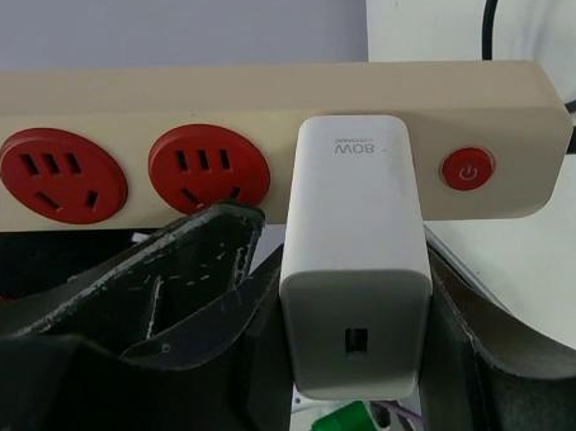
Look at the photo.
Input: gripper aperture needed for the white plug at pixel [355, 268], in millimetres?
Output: I'd put it at 30 millimetres.
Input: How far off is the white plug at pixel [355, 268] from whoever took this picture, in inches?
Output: Approximately 4.0 inches.
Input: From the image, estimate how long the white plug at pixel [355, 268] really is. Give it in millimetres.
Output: It's about 75 millimetres long.
